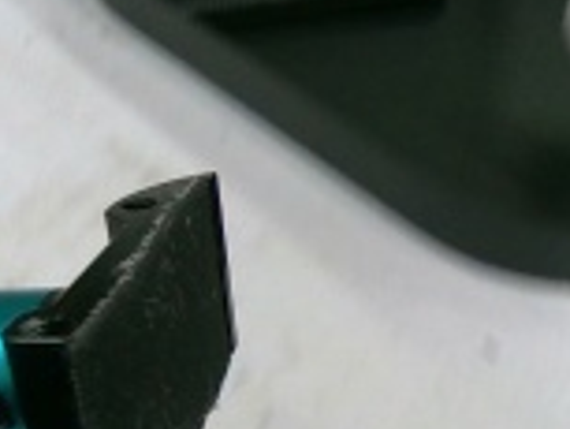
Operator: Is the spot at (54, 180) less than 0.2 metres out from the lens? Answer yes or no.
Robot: No
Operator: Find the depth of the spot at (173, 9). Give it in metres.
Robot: That's 0.282 metres.
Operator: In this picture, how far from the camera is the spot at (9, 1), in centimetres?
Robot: Close to 33.4 centimetres.
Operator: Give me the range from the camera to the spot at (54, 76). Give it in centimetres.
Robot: Around 30.5 centimetres.
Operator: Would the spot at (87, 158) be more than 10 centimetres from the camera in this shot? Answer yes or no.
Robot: Yes
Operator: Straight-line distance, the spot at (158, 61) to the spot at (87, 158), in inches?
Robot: Estimated: 1.9 inches.
